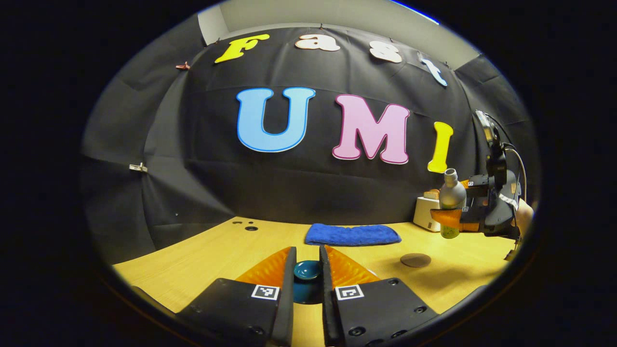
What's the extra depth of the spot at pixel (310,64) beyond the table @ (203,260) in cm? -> ~28.5 cm.
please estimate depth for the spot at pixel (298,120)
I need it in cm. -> ~57.5 cm.
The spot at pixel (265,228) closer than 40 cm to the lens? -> No.
